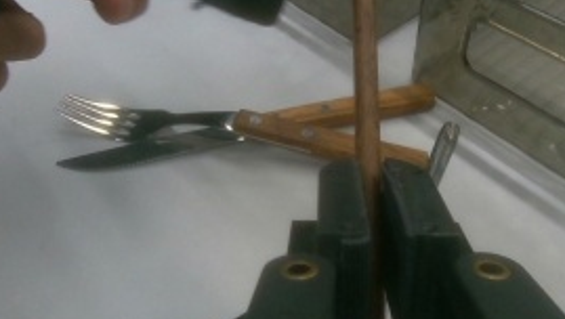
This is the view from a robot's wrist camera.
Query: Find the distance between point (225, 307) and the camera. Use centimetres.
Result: about 19.3 cm
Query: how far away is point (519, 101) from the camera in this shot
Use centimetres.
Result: about 20.8 cm
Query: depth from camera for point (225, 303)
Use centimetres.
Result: about 19.4 cm
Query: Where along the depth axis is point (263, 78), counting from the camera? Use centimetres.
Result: about 28.2 cm
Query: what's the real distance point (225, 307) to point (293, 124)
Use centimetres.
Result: about 9.2 cm
